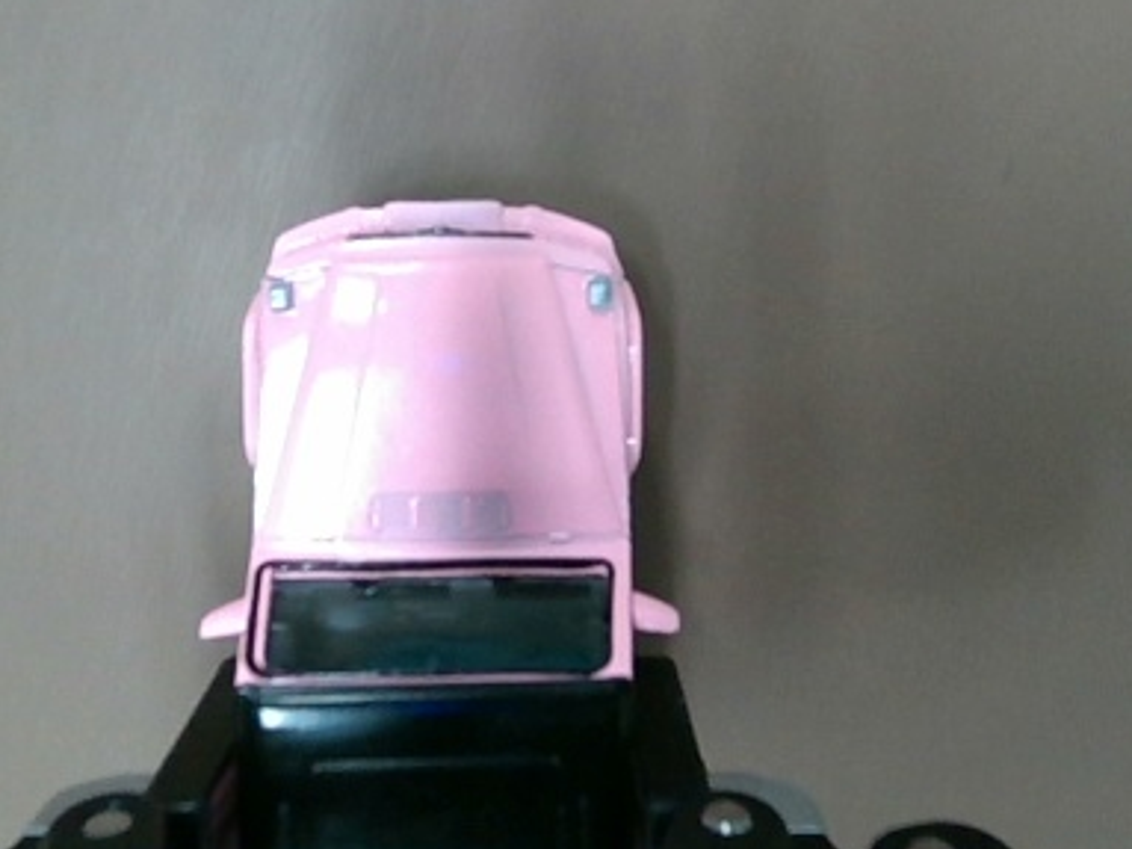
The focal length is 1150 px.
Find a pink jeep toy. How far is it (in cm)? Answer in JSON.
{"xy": [438, 344], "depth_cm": 13.3}
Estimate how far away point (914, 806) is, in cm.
18.4
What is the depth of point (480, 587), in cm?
12.8
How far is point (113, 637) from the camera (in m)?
0.184
